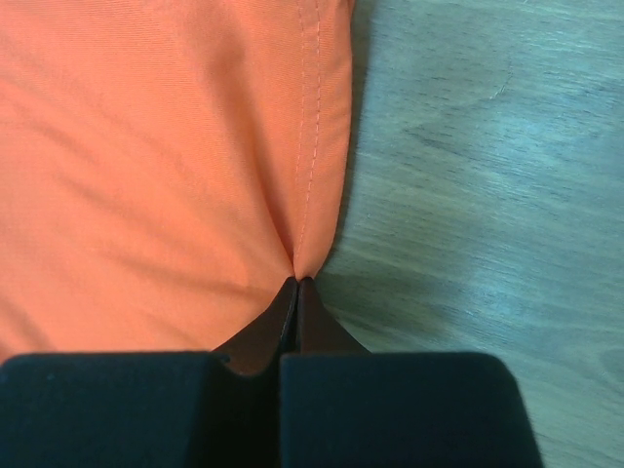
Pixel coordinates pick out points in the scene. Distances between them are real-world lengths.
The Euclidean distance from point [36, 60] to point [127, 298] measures 10.9 cm.
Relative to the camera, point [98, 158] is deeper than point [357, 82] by 4.0 cm.
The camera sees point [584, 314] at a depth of 12.6 cm.
